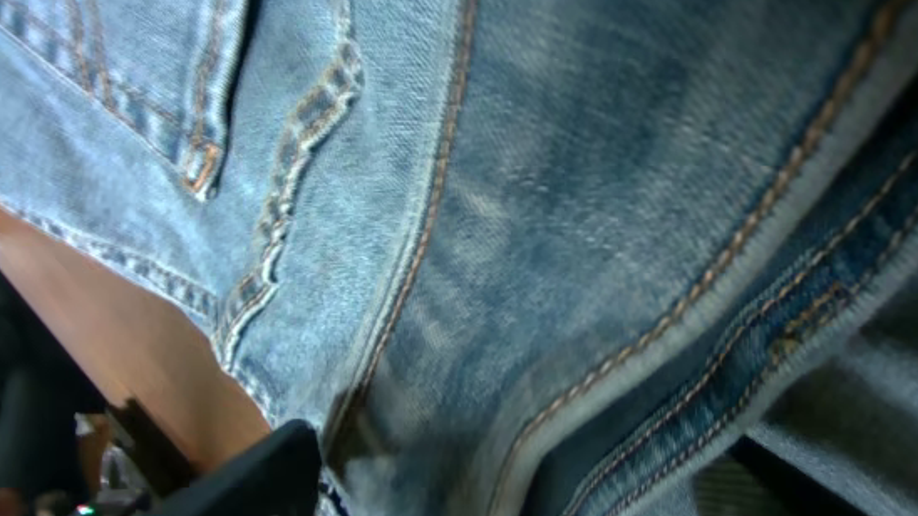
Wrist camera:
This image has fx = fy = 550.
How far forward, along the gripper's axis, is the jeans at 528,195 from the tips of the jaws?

10 mm

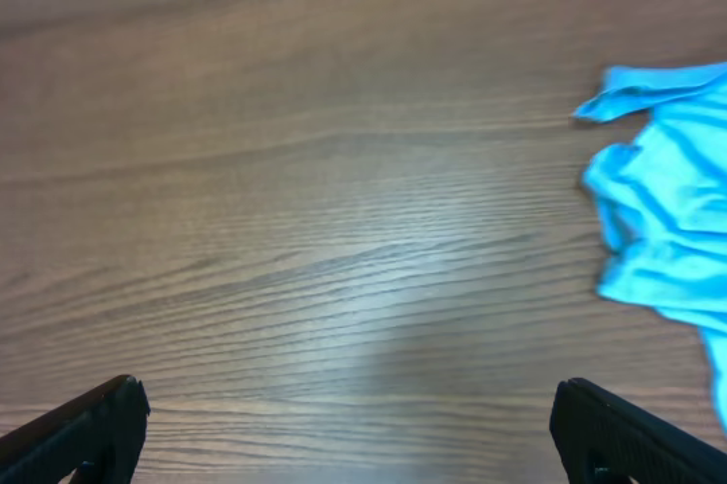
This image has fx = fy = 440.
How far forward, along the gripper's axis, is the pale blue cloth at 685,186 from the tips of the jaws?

242 mm

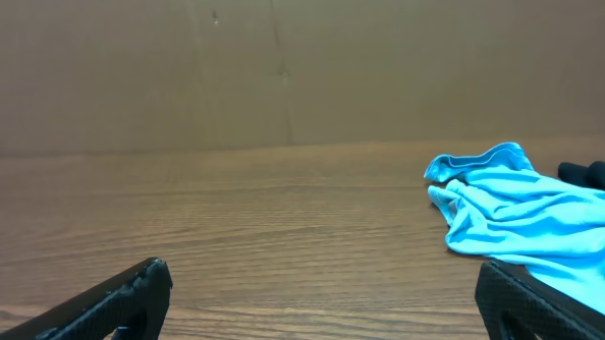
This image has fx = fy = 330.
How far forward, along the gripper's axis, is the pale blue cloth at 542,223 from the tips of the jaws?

216 mm

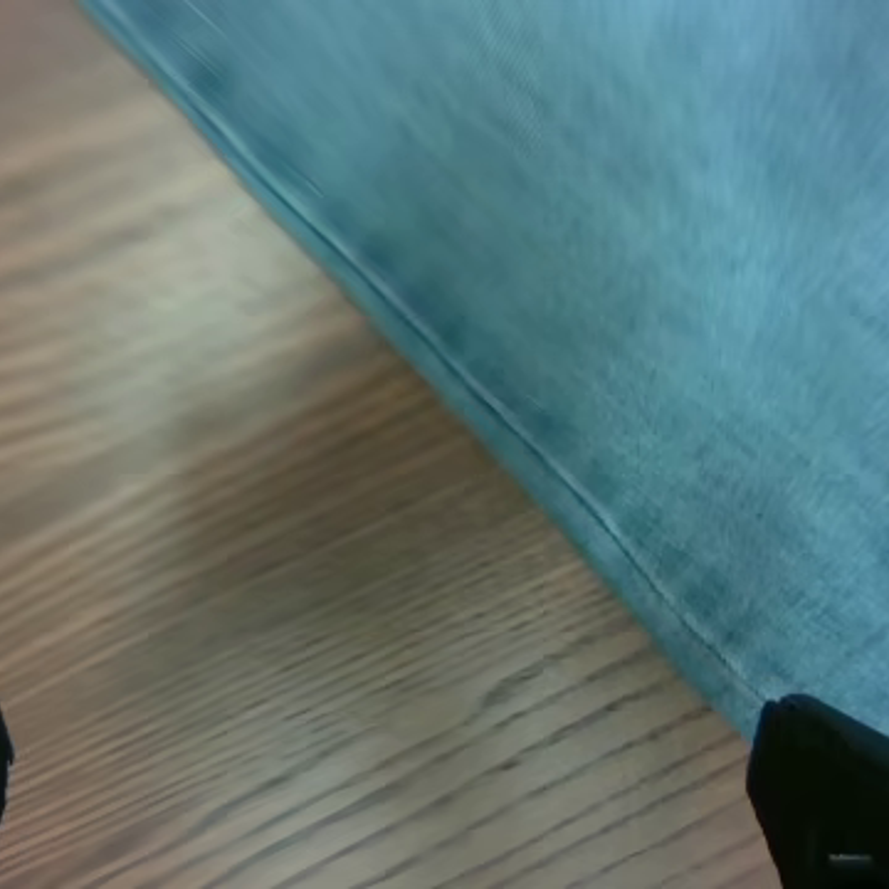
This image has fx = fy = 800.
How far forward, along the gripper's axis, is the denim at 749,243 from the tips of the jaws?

115 mm

